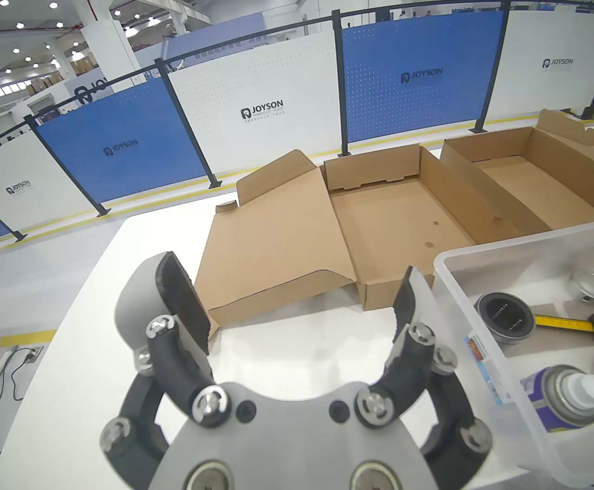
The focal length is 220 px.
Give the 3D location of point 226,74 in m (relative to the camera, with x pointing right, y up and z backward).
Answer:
(-0.574, 1.560, -1.844)

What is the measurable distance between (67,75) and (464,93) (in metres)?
4.158

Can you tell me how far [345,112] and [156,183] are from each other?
2.202 metres

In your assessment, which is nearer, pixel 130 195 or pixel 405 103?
pixel 405 103

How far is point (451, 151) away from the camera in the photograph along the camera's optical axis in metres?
0.428

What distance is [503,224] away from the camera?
28.7 centimetres

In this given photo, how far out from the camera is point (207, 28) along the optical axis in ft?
6.015

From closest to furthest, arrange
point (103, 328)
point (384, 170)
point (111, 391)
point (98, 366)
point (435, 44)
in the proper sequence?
1. point (111, 391)
2. point (98, 366)
3. point (103, 328)
4. point (384, 170)
5. point (435, 44)

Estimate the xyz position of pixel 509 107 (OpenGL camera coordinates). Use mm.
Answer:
(2245, 1535, -2080)

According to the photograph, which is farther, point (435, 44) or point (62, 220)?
point (62, 220)

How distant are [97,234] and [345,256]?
2.922 meters

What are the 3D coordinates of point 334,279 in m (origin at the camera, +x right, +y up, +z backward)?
(0.047, -0.028, -0.255)

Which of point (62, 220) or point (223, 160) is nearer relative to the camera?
point (223, 160)

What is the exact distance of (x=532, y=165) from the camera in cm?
44.5

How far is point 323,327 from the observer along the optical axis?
0.996 feet

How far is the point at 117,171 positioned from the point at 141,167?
10.86 inches

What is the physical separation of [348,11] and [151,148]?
2.164 meters

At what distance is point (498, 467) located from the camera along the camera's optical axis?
0.174 m

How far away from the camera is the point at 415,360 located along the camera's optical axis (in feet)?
0.247

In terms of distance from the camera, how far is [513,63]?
5.845 feet

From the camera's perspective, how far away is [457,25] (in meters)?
1.620

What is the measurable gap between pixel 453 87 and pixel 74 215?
14.779 feet

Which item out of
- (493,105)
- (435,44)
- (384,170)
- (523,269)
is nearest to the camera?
(523,269)
